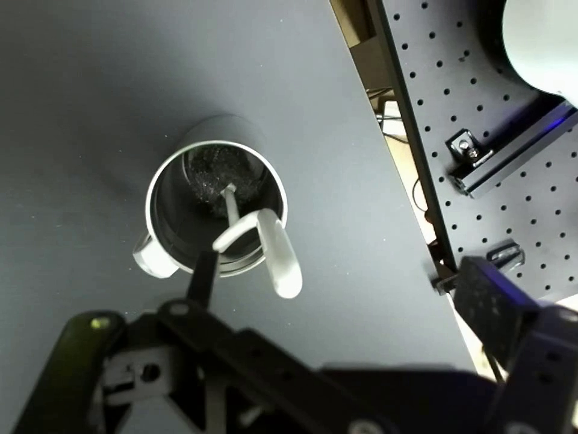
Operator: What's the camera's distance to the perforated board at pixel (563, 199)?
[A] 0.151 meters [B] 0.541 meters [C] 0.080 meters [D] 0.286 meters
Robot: [B]
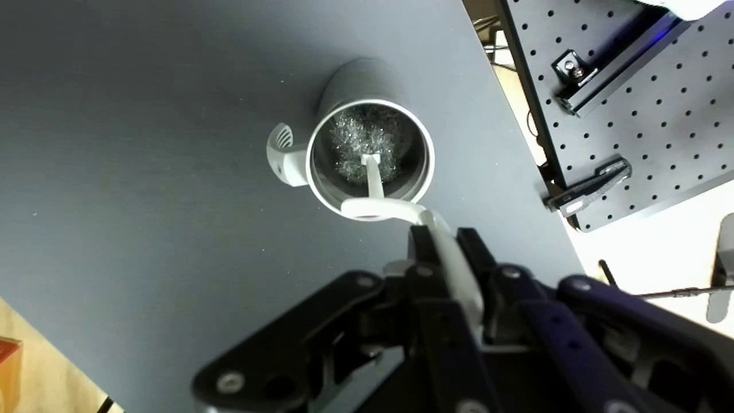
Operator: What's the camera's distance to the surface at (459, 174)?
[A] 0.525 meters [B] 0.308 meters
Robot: [A]
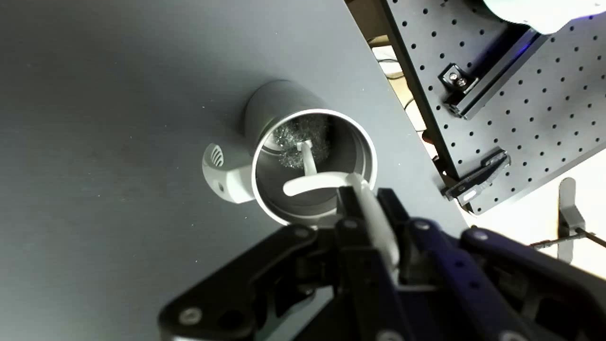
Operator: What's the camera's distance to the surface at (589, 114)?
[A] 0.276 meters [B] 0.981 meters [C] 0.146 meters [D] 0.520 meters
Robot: [D]
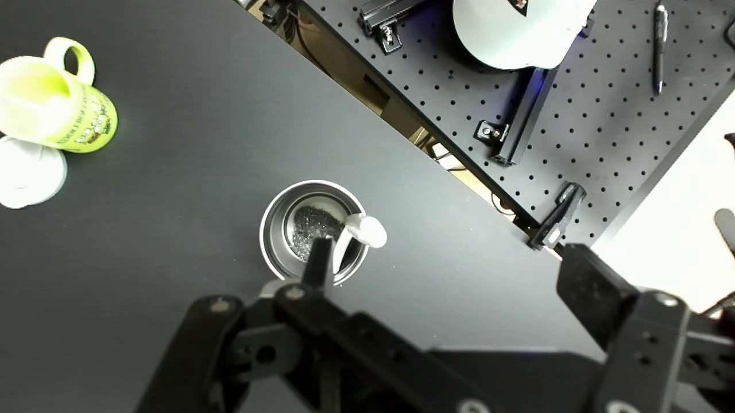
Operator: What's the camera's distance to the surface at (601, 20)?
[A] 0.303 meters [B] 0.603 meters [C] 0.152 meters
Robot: [B]
